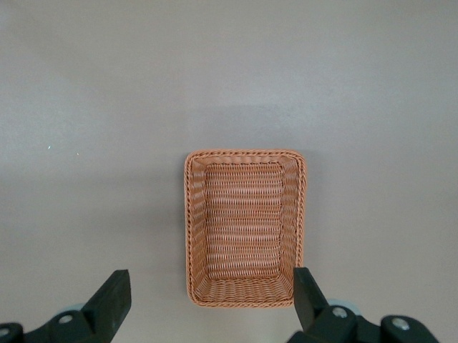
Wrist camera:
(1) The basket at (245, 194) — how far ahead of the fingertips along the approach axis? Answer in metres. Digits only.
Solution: 0.438
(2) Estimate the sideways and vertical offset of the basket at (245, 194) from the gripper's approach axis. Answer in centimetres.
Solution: right: 4.8 and down: 3.9
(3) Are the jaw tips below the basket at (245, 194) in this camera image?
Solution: yes
